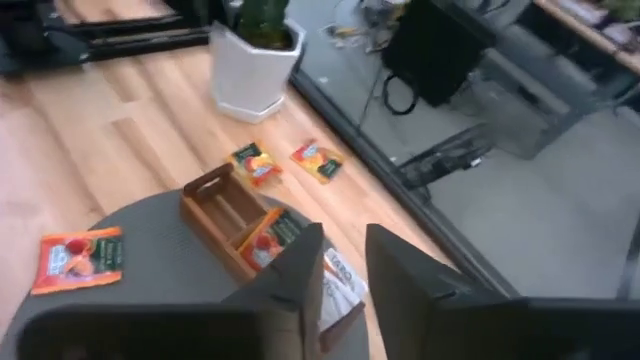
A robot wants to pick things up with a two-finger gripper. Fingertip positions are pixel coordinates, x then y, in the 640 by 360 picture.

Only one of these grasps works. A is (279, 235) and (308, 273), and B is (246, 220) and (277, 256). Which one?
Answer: B

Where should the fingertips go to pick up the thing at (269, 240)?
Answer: [[235, 217], [277, 269]]

